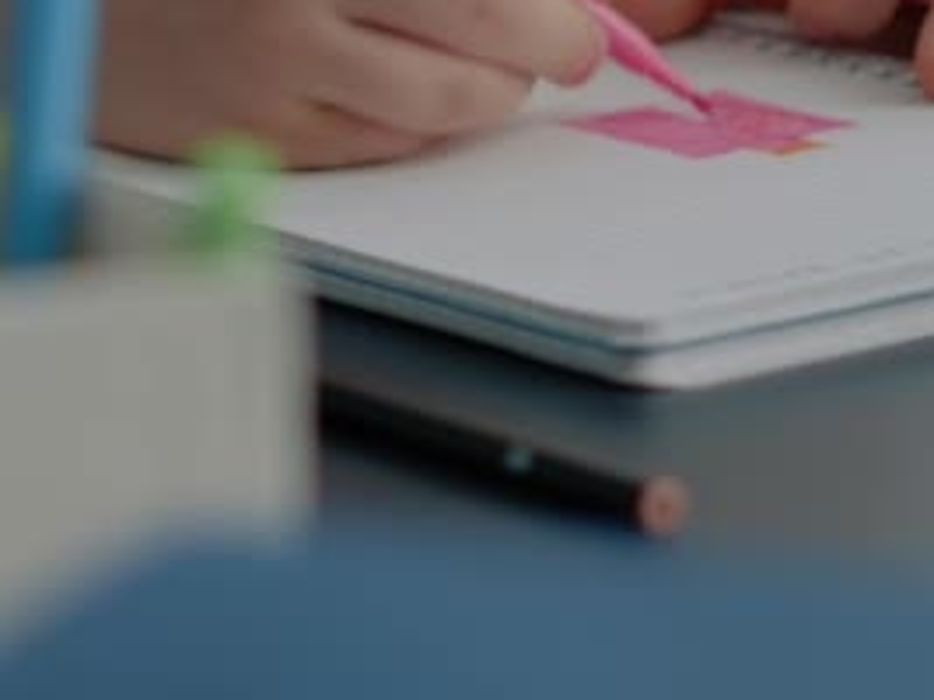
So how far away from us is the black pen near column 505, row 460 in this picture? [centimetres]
94.4cm
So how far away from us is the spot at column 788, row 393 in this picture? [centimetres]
100.0cm
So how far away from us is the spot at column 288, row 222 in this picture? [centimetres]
107.8cm
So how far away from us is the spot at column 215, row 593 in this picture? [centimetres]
75.9cm
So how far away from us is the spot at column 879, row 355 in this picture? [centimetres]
102.3cm
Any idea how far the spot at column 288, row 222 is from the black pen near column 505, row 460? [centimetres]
14.6cm
